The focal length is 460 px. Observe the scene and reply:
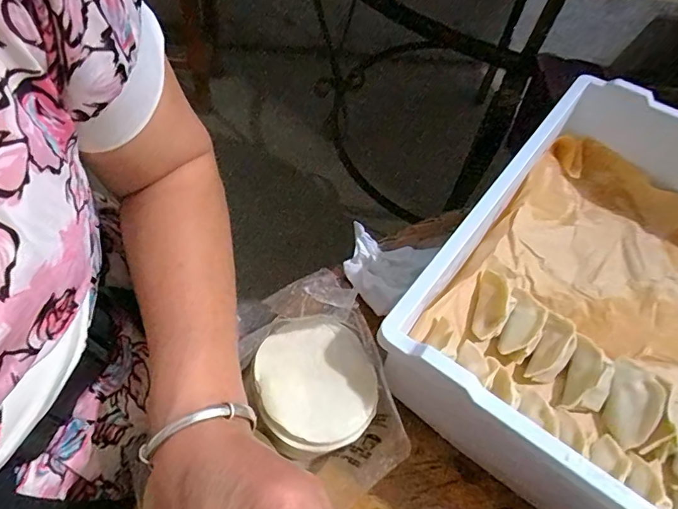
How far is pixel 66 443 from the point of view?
27.1 centimetres

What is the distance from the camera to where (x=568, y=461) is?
10.09 inches

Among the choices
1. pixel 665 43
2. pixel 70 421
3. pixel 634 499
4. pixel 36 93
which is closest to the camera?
pixel 36 93

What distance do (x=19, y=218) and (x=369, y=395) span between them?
230 millimetres

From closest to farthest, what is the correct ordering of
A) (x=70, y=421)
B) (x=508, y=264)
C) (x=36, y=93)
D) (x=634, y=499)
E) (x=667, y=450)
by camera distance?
(x=36, y=93), (x=634, y=499), (x=70, y=421), (x=667, y=450), (x=508, y=264)

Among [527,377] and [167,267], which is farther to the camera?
[527,377]

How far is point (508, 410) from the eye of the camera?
0.270 meters

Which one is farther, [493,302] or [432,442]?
[493,302]

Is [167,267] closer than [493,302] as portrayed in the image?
Yes

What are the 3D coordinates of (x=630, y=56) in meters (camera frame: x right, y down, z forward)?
(0.352, -0.241, 0.588)

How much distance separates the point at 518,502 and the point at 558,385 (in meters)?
0.104

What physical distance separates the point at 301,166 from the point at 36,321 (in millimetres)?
1164

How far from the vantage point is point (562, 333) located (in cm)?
40.0

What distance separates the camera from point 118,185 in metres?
0.294

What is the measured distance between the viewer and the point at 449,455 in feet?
1.161

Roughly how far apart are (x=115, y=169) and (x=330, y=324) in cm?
17.8

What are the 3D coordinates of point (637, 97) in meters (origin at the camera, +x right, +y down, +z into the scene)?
(0.278, -0.146, 0.452)

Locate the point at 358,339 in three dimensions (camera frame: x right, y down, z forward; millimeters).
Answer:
(14, 61, 337)

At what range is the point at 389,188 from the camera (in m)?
1.072

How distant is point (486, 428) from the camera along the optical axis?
28.8 centimetres

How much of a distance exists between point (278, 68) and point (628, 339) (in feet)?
3.703

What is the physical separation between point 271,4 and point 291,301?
1131 mm

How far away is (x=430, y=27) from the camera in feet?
2.000
